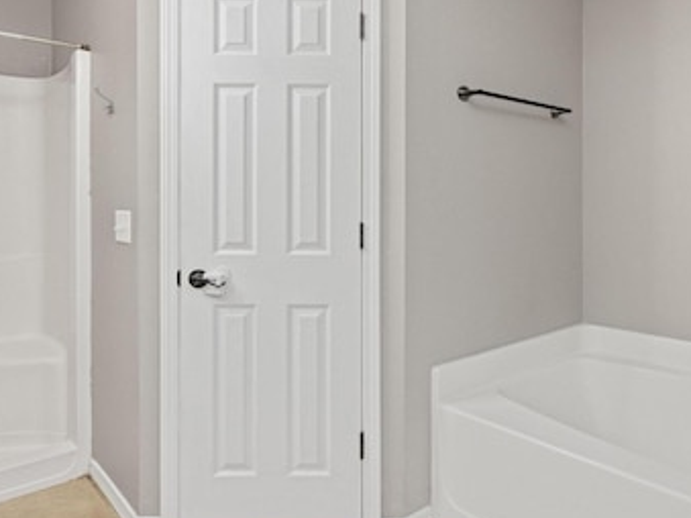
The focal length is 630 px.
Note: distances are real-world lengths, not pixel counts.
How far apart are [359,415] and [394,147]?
921mm

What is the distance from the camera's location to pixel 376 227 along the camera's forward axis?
2159 millimetres

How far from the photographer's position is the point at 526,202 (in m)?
2.58

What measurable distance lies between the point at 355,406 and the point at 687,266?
4.84 feet

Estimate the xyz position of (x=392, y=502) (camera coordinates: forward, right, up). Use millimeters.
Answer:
(2265, 177, -831)

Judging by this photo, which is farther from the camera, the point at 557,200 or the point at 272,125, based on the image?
the point at 557,200

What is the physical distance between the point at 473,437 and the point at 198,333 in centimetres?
99

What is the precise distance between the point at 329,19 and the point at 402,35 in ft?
0.83

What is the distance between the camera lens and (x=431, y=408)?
231cm

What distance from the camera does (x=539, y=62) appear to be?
2568 millimetres

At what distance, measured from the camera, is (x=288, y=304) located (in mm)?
2236

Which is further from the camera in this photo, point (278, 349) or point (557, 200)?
point (557, 200)

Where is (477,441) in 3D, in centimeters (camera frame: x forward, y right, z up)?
(214, 45, -61)

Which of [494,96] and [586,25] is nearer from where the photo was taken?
[494,96]

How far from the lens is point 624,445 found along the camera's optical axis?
254 centimetres

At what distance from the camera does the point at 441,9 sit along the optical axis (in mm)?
2176

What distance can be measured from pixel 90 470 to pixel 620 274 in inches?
94.8

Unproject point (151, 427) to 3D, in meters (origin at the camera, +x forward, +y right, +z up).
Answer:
(2.36, -0.64, -0.57)

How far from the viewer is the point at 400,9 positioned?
2.07 metres

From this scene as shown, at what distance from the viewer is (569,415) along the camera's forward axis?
2618 millimetres

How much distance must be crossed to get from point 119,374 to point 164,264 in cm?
57
